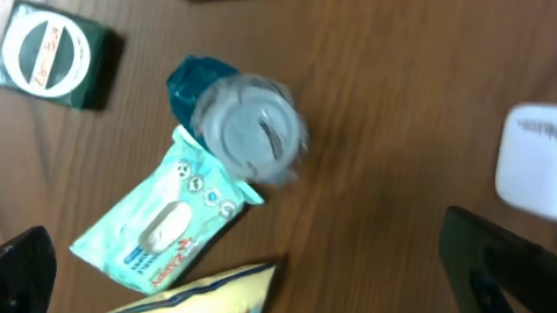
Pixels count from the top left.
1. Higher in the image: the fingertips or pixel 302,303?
the fingertips
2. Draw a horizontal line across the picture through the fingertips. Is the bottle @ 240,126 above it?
yes
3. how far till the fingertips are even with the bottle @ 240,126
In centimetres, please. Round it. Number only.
4
